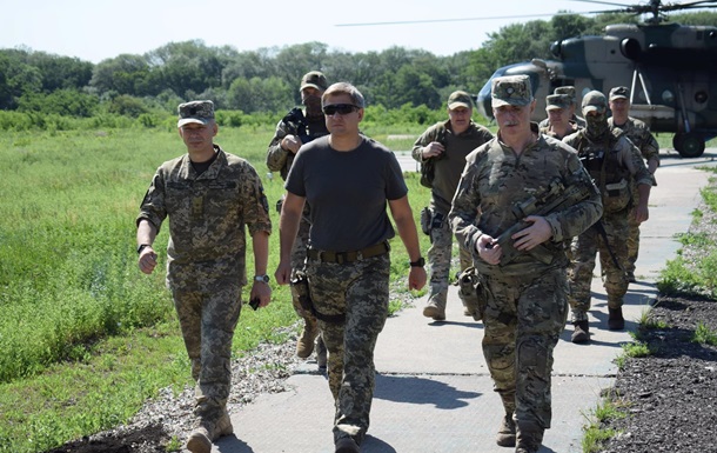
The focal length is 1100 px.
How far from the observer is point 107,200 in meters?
21.7

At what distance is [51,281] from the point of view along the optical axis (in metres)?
11.8

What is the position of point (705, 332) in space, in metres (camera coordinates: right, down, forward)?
(2.79, 0.85, 8.82)

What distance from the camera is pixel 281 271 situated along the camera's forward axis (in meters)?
6.17

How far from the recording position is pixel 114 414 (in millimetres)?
6949

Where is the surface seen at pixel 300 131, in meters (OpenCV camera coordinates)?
(-0.45, -0.73, 8.44)

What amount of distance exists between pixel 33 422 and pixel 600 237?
4808mm

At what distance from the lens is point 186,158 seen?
650 centimetres

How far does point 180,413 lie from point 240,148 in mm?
35467

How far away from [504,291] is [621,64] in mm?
25054

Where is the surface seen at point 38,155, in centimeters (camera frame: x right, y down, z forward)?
(-1093, -241, 3750)

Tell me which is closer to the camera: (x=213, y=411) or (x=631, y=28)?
(x=213, y=411)

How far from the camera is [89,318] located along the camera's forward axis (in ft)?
33.2

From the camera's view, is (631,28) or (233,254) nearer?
(233,254)

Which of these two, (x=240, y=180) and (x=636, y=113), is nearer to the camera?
(x=240, y=180)

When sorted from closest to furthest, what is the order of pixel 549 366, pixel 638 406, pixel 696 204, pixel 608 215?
pixel 549 366 → pixel 638 406 → pixel 608 215 → pixel 696 204

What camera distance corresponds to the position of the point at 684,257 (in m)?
13.4

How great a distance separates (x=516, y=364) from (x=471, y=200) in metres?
0.93

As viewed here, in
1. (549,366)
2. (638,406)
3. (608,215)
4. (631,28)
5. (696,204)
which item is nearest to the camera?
(549,366)

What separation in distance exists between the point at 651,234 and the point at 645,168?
633 centimetres

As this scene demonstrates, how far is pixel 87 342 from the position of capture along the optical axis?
9906 millimetres

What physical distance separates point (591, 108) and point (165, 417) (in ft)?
14.2

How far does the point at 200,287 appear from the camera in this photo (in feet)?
20.8
